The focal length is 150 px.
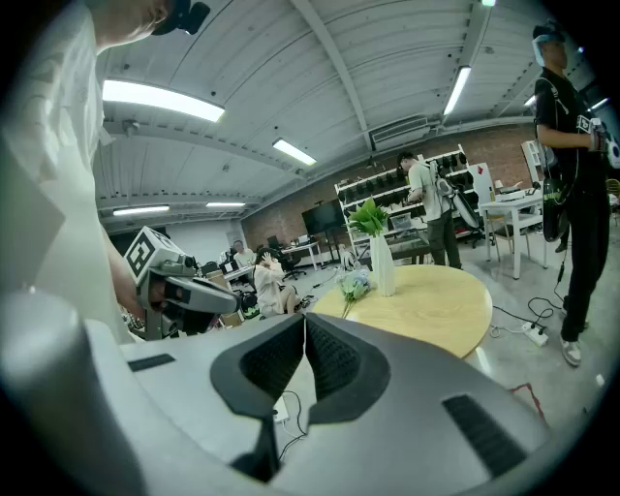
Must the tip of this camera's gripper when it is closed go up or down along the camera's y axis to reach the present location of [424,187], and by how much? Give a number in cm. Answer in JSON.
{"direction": "up", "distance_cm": 62.8}

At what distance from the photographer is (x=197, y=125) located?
53.87 inches

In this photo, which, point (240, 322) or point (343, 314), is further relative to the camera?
point (240, 322)

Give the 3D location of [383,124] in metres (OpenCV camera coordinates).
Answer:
(1.476, -2.344, 2.235)

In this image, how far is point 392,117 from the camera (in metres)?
2.214

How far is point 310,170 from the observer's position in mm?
4082

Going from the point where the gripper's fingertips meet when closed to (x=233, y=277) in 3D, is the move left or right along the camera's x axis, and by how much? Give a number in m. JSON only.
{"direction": "left", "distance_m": 1.150}

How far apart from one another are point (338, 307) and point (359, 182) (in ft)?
10.444

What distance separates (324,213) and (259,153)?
2.190 meters

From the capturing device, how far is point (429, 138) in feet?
8.028

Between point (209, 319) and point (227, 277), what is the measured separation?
7.216 ft

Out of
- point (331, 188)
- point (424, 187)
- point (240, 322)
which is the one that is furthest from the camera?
point (331, 188)

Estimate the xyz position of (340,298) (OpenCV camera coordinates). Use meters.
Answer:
(0.129, 0.225, 0.560)

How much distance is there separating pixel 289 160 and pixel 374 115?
2.111m

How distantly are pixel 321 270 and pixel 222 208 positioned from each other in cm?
384.0

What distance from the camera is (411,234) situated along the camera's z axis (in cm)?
278.0

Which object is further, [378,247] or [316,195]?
[316,195]

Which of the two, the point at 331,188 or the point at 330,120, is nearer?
the point at 330,120

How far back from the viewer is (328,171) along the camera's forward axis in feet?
12.757

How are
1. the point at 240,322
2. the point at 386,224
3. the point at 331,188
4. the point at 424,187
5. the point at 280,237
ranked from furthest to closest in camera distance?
1. the point at 280,237
2. the point at 331,188
3. the point at 386,224
4. the point at 240,322
5. the point at 424,187

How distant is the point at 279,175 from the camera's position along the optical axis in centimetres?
393.7

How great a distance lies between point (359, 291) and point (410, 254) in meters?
0.883

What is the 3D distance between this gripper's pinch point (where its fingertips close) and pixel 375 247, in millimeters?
414

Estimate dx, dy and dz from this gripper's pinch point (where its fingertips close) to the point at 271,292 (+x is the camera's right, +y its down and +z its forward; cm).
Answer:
(-42.5, 52.5, 153.6)

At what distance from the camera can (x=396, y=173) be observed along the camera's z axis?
8.784 feet

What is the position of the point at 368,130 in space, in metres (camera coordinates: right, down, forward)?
(1.188, -2.229, 2.351)

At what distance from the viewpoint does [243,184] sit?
3.735 m
